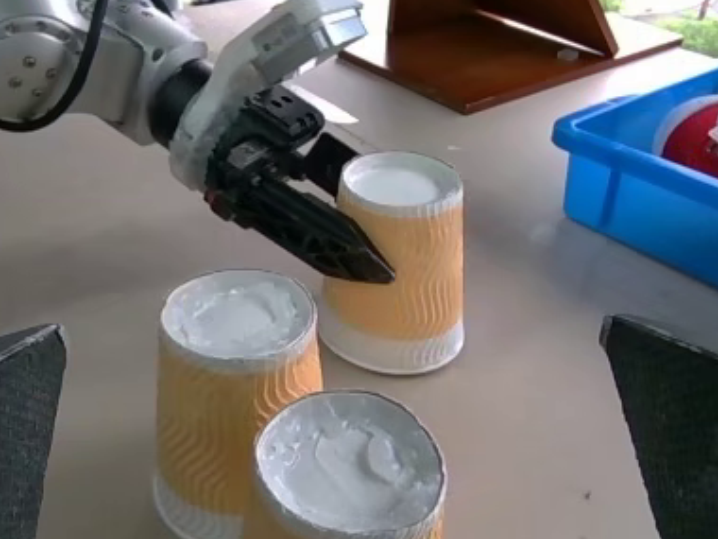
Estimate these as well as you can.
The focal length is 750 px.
[request] For this image, determine the depth of the point at 410,365. (in metres) Return JSON.
[reply] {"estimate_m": 0.357}
[request] Which is more close to camera, the point at 85,290 or the point at 575,188? Return JSON.
[reply] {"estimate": "point at 85,290"}
[request] does the point at 17,278 sit further than 0.2 m away from the lens
Return JSON.
[reply] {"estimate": true}
[request] Looking at this photo, what's the depth of the point at 399,485 (metres)? Return JSON.
[reply] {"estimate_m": 0.200}
[request] Do you think the point at 698,341 or the point at 582,277 is closer to the camera? Return JSON.
[reply] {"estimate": "point at 698,341"}
